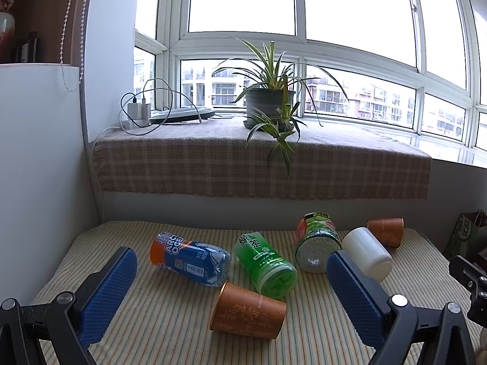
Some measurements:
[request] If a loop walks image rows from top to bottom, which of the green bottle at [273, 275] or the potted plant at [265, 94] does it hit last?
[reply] The green bottle
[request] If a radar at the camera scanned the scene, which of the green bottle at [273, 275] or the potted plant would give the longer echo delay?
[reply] The potted plant
